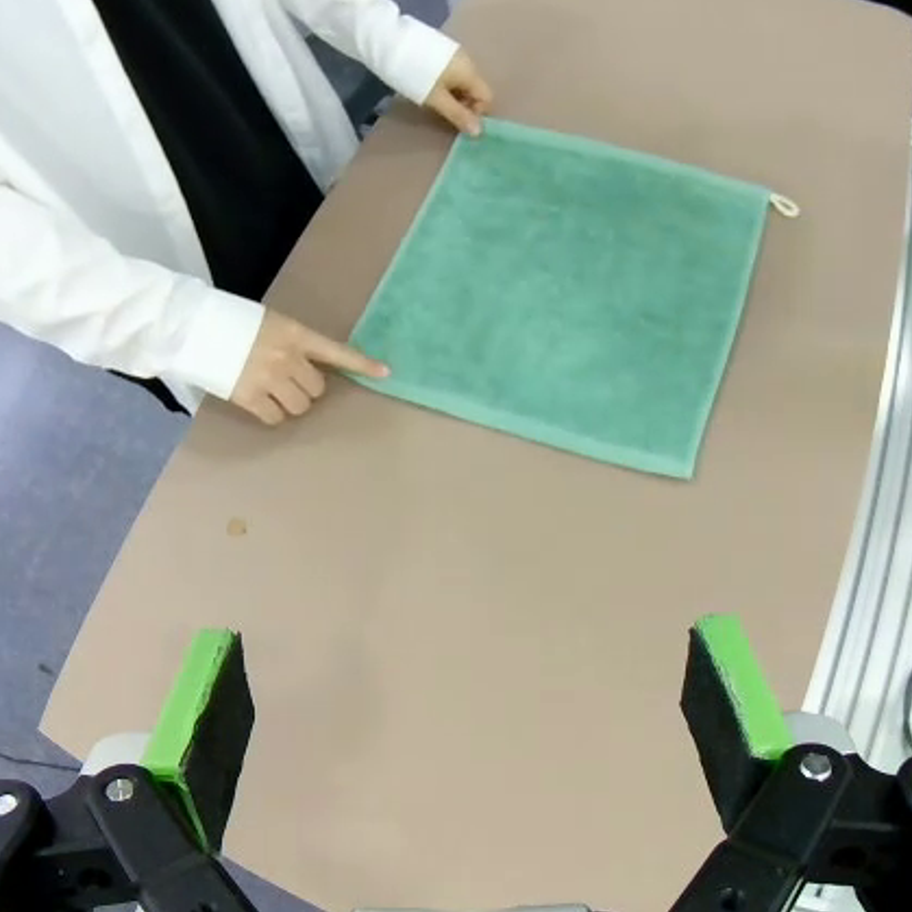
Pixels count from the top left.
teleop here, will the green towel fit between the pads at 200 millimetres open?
No
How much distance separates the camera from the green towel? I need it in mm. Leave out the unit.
731
